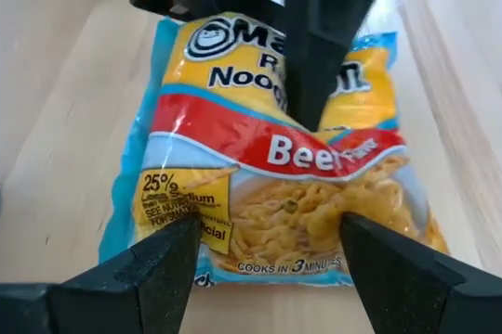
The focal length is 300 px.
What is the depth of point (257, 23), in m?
0.111
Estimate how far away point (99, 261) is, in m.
0.131
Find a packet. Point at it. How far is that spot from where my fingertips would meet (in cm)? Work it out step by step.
Where the fingertips would meet: pixel (269, 223), depth ≈ 11.0 cm
Packet: pixel (270, 177), depth ≈ 9.8 cm
Forward = object depth − fingertip depth = 9.8 − 11.0 = -1.2 cm
Right of the fingertips ≈ -0.1 cm
Down from the fingertips ≈ -1.7 cm
Distance = √(forward² + right² + down²) = √((-1.2)² + (-0.1)² + (-1.7)²) = 2.1 cm
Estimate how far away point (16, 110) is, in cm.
18.3
